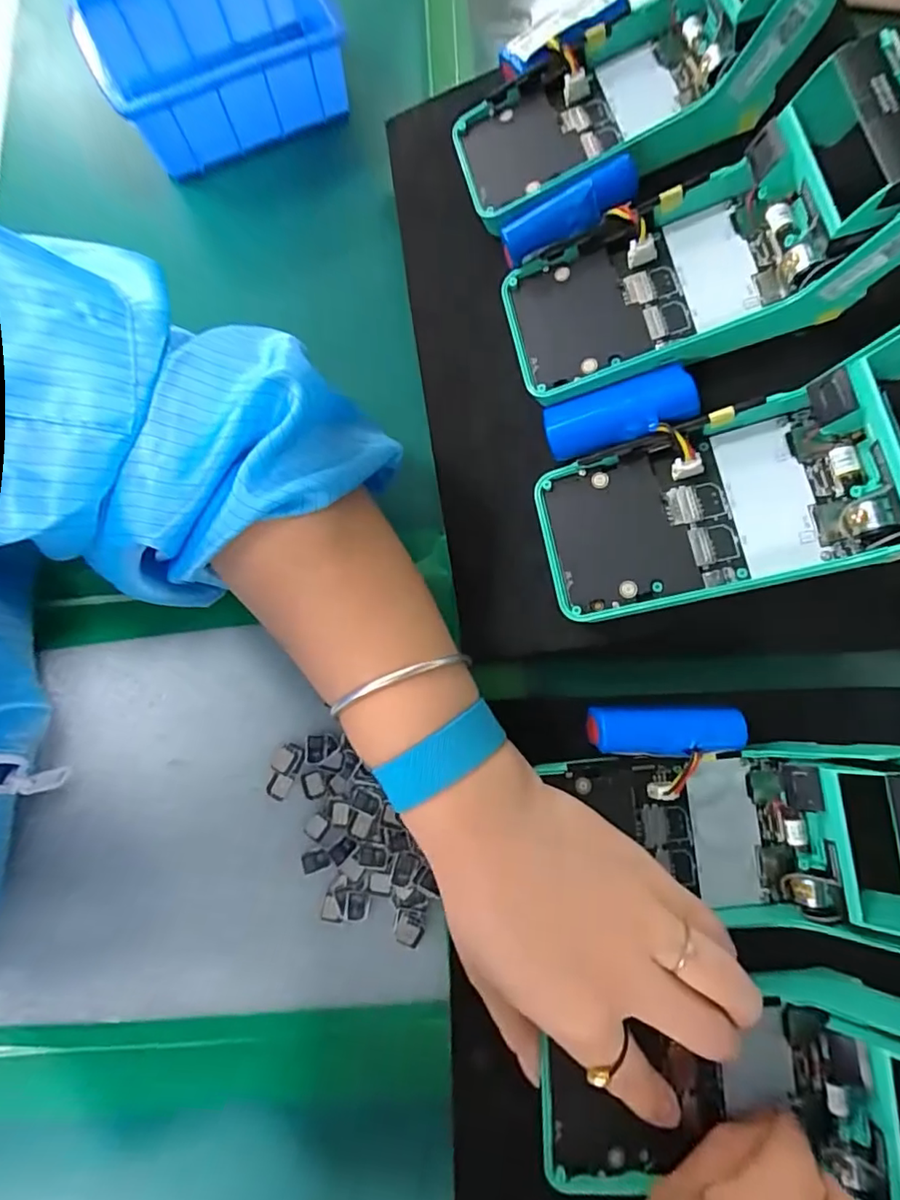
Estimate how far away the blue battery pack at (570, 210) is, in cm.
26.2
